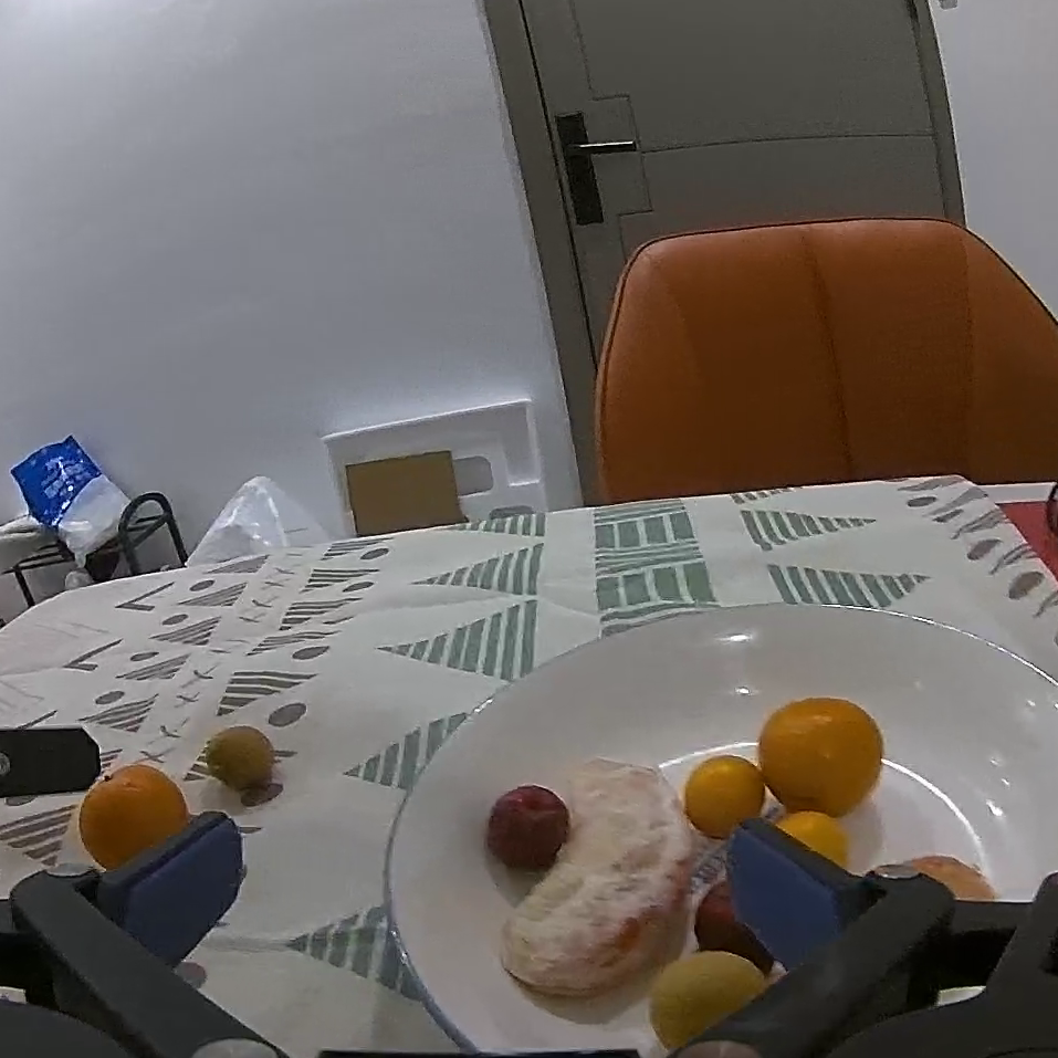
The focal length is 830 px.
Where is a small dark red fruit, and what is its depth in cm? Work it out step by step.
Pixel: (525, 826)
Edge pixels: (508, 866), (546, 789)
Apparent size = √((546 − 508)² + (866 − 789)²) = 86 px
Real size ≈ 2.6 cm
Distance = focal length × real size / apparent size = 830 × 2.6 / 86 = 25.1 cm
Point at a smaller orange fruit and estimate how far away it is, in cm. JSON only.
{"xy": [133, 806], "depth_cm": 27.9}
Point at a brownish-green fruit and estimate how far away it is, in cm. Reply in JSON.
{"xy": [237, 756], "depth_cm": 31.8}
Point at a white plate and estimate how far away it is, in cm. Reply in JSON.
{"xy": [998, 776], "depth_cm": 21.0}
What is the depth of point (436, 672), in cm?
36.4
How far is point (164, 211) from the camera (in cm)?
159.9
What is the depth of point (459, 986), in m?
0.179
